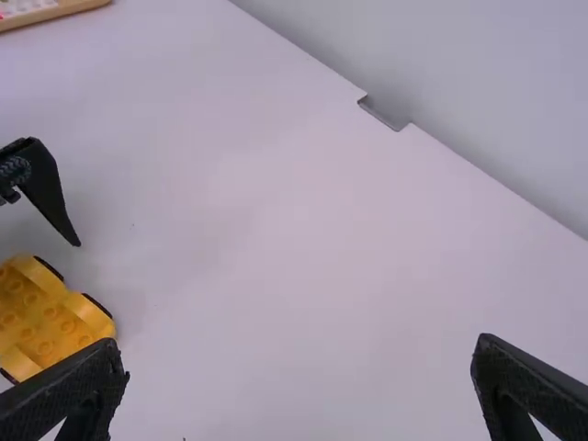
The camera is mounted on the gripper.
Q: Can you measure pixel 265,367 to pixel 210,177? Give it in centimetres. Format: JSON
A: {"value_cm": 18}
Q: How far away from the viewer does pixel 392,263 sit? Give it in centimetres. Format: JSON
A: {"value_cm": 32}
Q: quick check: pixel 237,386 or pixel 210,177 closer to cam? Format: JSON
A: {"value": "pixel 237,386"}
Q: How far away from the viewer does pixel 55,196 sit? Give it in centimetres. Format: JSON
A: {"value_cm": 24}
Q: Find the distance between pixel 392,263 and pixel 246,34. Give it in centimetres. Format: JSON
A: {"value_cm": 37}
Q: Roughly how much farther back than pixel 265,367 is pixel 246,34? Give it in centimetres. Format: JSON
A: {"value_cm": 23}
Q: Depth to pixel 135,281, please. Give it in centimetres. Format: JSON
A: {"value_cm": 28}
